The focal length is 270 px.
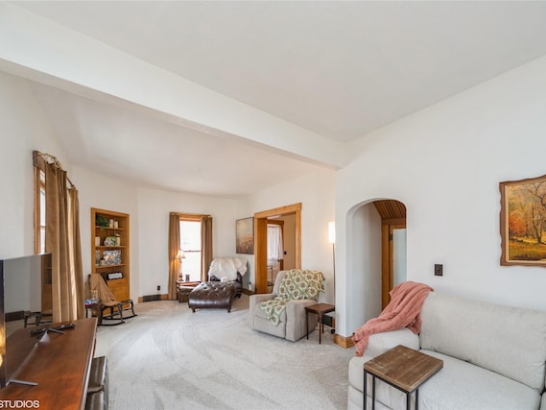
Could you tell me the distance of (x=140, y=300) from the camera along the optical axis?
5.97 meters

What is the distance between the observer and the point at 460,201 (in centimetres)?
246

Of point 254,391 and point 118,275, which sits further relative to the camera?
point 118,275

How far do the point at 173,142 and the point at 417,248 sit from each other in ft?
10.4

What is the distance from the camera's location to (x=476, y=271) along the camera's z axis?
2.33 metres

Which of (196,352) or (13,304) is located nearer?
(13,304)

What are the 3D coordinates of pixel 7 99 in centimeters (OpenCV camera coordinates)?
(-189, -75, 188)

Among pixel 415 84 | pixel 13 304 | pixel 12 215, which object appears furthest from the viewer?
pixel 415 84

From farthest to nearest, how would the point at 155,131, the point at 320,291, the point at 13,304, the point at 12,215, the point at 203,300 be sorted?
the point at 203,300 → the point at 320,291 → the point at 155,131 → the point at 12,215 → the point at 13,304

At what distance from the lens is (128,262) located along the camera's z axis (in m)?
5.73

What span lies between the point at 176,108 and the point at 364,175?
7.54ft

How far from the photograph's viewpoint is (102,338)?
3813mm

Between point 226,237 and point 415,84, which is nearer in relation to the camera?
point 415,84

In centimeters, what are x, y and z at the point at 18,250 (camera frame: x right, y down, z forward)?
(-201, 36, 210)

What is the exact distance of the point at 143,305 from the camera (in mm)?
5701

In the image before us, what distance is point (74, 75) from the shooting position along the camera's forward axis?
5.57 ft

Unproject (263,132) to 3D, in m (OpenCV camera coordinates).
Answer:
(-0.10, -0.74, 2.77)

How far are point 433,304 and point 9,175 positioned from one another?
11.3ft

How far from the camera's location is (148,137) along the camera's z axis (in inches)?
135

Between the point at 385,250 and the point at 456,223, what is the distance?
1.80m

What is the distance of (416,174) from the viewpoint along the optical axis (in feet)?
9.22

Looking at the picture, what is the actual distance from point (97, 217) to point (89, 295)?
57.9 inches

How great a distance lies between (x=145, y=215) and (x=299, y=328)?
4.41 meters
